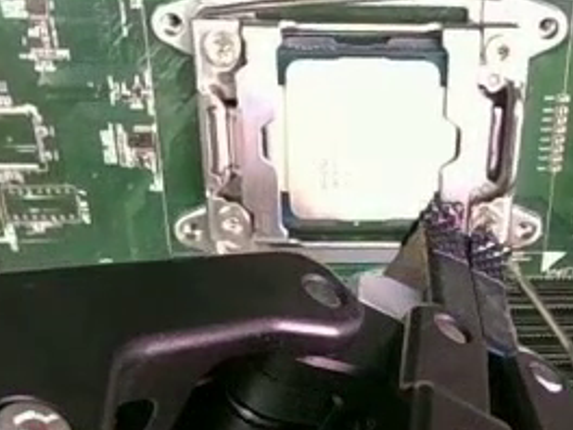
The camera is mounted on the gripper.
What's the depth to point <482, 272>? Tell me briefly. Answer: 145mm, roughly.
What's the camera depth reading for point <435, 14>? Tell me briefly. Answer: Roughly 218mm.
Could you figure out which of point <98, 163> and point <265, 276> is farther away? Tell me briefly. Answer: Point <98, 163> is the farther one.
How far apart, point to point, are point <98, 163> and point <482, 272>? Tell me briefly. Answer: Looks like 128mm.
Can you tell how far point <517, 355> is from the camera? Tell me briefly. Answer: Depth: 122mm.
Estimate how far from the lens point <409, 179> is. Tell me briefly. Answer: 229mm, roughly.
